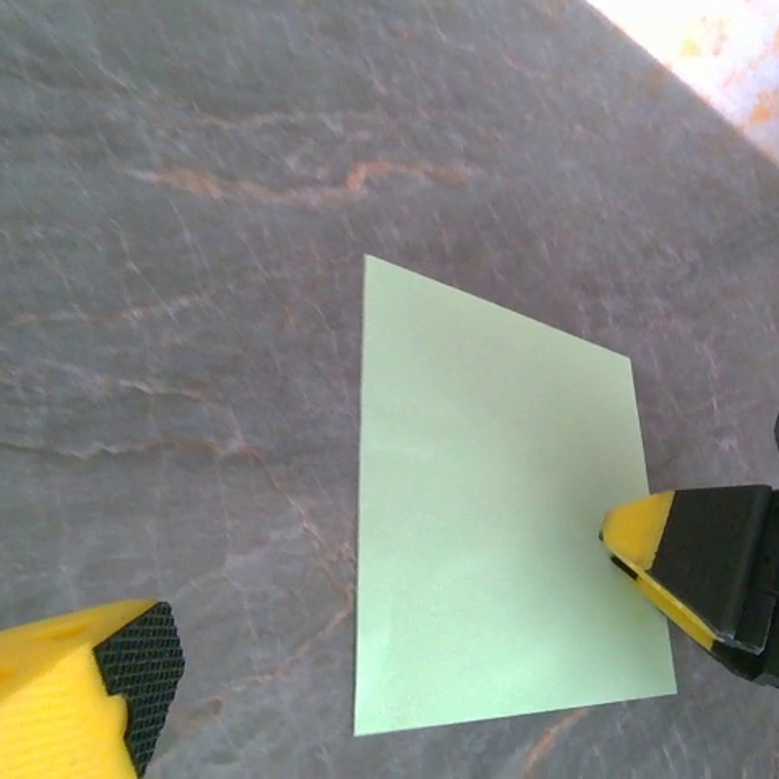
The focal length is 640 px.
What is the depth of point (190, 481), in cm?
20.3
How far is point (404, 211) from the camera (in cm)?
30.8
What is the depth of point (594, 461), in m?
0.34
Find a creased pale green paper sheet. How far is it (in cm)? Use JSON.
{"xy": [502, 434], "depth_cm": 30.3}
